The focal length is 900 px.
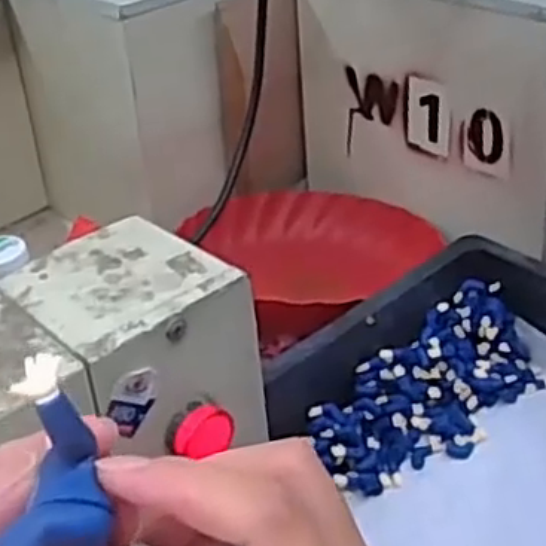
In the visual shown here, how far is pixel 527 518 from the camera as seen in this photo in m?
0.625

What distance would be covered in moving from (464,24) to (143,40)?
0.921ft

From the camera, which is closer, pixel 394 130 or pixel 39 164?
pixel 394 130

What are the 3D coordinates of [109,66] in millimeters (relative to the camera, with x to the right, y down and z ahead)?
(-148, -188, 802)

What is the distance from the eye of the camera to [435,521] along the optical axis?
639mm

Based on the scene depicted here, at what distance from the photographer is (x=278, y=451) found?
0.764 feet

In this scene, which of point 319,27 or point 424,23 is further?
point 319,27

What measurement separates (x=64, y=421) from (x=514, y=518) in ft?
1.576

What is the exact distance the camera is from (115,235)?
1.422ft

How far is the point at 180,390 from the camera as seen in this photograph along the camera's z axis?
15.67 inches

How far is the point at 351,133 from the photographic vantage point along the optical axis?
897 mm

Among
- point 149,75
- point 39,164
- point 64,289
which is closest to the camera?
point 64,289

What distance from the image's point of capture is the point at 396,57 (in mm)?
807

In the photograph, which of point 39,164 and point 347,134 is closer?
point 347,134

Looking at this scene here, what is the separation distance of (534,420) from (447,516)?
105 millimetres

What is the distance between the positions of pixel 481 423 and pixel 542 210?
0.196 meters

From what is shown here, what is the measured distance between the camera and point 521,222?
0.788 meters

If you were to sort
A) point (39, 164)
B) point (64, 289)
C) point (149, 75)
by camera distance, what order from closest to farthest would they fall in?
1. point (64, 289)
2. point (149, 75)
3. point (39, 164)

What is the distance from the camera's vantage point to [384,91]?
32.95 inches

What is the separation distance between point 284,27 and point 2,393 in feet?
2.045

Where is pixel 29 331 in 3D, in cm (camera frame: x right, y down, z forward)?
(-10.0, 2.3, 37.8)

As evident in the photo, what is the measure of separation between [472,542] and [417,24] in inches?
16.56

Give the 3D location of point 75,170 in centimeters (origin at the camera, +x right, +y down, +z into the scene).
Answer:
(-21.1, -11.2, 96.3)
